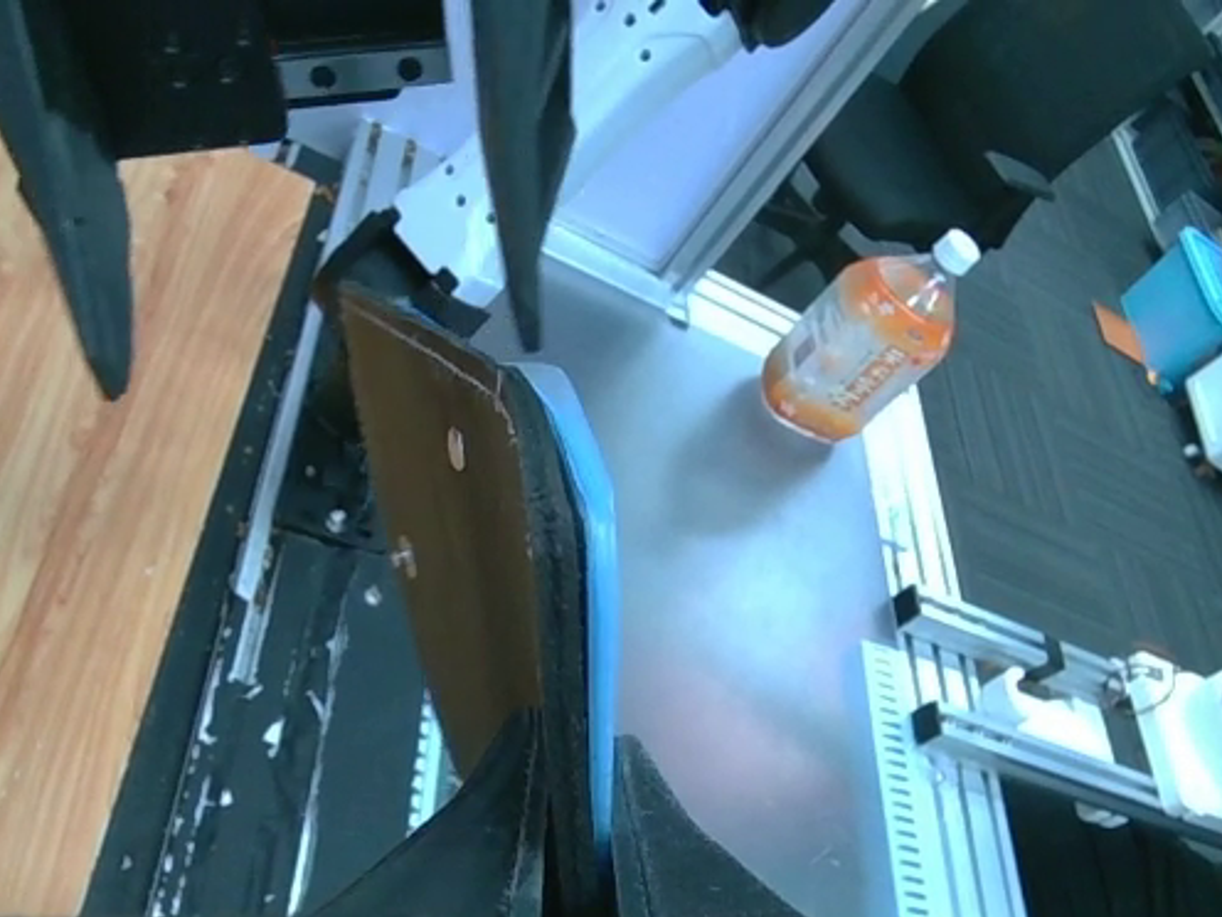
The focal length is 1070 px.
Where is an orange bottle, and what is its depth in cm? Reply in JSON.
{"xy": [865, 343], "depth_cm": 84.5}
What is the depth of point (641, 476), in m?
0.801
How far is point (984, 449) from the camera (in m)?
2.859
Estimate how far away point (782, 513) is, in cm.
86.5
